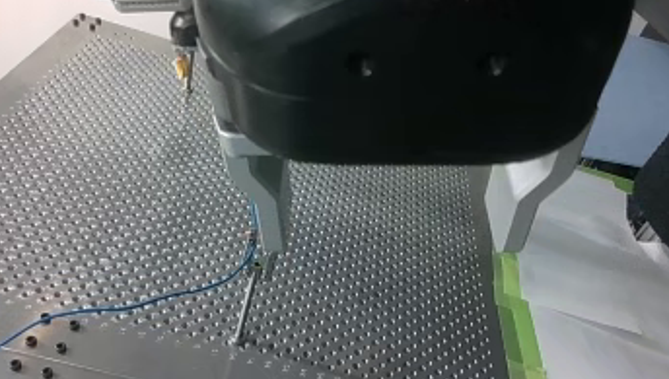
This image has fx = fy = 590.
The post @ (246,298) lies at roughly 63 cm from the camera.
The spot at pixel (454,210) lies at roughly 96 cm from the camera.
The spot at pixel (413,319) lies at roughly 75 cm from the camera.
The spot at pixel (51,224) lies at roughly 72 cm from the camera.
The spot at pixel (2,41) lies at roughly 173 cm from the camera.
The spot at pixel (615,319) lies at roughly 87 cm from the camera.
